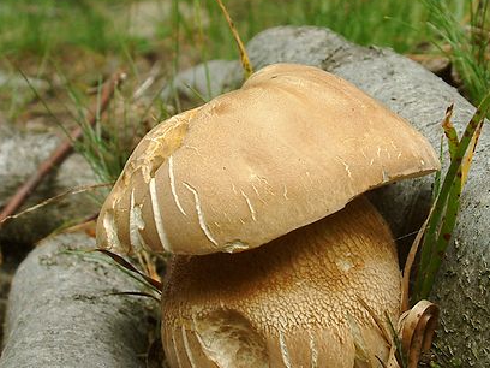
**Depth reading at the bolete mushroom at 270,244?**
36.1 centimeters

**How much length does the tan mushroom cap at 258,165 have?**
9.7 centimeters

